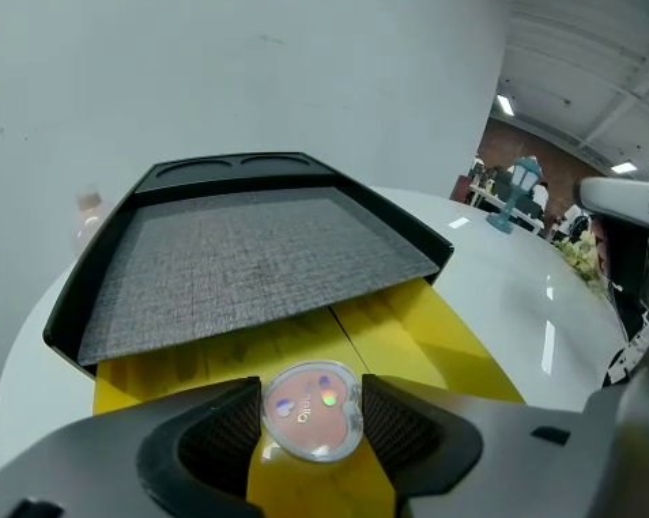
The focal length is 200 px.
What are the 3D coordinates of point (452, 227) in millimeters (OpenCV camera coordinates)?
(247, -64, 366)

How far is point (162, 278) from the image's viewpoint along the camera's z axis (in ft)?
0.293

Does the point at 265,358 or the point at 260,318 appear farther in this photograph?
the point at 265,358

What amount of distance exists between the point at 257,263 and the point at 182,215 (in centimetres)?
8.2

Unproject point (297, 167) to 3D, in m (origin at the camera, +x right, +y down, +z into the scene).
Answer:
(-0.030, -0.103, 0.222)

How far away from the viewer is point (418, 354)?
0.458 feet

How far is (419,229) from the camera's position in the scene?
14.1cm

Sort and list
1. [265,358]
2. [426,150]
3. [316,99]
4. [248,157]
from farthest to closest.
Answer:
[426,150]
[316,99]
[248,157]
[265,358]

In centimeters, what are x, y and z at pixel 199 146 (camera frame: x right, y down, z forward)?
(-27.3, -25.8, 38.4)

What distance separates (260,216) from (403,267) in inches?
4.19

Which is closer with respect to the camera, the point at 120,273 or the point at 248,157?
the point at 120,273

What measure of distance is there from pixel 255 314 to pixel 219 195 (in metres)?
0.130

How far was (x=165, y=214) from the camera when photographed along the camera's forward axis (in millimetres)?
132

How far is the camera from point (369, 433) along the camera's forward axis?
0.077 meters

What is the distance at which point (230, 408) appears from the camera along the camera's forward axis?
0.193 ft

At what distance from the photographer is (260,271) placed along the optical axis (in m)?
0.106

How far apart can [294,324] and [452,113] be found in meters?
1.413

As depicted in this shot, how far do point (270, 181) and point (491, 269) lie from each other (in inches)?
13.17

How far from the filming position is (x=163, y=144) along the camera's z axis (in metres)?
0.332

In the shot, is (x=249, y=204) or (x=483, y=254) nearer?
(x=249, y=204)

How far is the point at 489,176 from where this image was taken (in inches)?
113.38

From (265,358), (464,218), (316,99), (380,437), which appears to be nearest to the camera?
(380,437)

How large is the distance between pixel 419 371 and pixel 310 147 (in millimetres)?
616
